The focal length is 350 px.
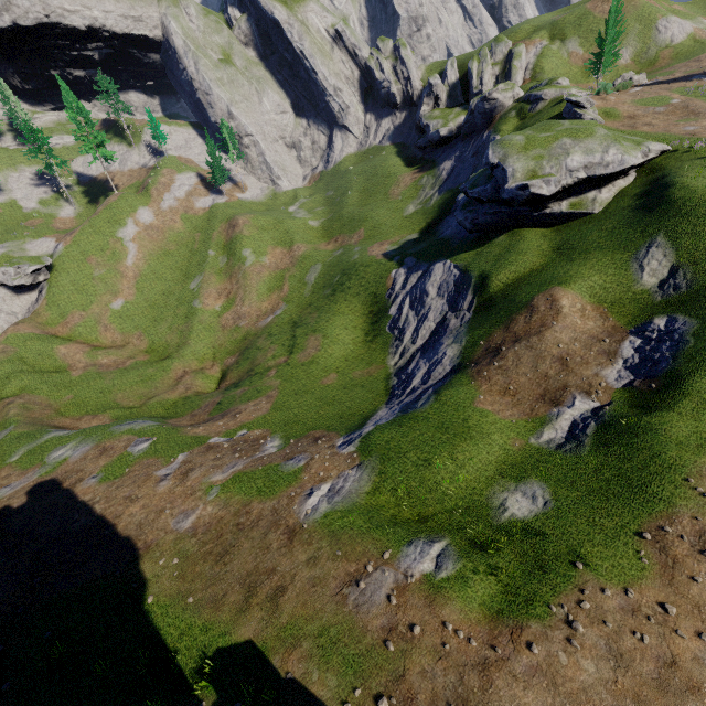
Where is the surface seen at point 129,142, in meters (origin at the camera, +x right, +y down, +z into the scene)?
(-44.26, -41.63, 69.94)

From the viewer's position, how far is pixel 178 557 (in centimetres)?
1859

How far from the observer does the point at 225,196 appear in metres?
65.4

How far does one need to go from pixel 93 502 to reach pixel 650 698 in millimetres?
28569

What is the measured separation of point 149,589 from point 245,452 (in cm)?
967

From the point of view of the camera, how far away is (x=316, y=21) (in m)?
66.4

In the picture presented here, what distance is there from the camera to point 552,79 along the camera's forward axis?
138 feet

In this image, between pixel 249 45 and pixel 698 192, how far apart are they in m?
84.0

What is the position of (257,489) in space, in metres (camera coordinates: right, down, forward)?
(-5.83, 8.32, 21.56)

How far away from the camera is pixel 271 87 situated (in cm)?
7156

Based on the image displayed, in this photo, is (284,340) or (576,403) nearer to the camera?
(576,403)

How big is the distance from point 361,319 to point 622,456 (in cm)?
2934

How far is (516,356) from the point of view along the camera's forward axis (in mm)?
23438

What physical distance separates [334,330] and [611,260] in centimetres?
2590

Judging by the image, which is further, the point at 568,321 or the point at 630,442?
the point at 568,321

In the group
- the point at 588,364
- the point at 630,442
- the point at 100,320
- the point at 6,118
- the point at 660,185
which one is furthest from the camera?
the point at 6,118

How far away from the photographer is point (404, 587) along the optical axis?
1435 cm

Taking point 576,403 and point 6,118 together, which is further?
point 6,118

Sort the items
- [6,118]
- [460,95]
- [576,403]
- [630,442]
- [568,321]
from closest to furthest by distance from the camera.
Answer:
1. [630,442]
2. [576,403]
3. [568,321]
4. [460,95]
5. [6,118]

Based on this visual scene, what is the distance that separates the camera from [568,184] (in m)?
28.7

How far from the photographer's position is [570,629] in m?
11.9

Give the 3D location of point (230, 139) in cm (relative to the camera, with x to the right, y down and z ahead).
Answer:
(-2217, -3847, 6362)

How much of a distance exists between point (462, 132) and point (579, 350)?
4380 cm
